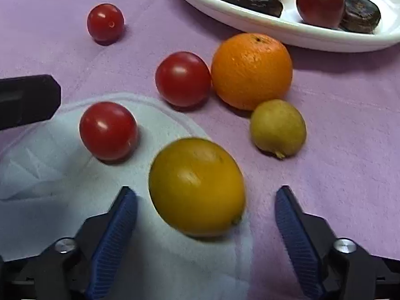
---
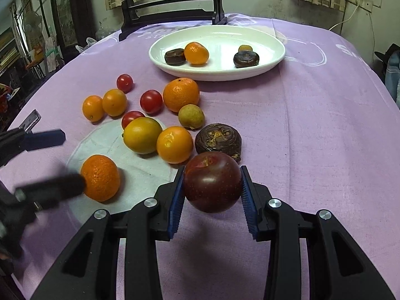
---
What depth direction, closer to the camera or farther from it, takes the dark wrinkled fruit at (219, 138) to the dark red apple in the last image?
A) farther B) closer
B
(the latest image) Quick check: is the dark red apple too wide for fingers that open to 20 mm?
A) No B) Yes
B
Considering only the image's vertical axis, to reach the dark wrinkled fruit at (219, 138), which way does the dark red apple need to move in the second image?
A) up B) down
A
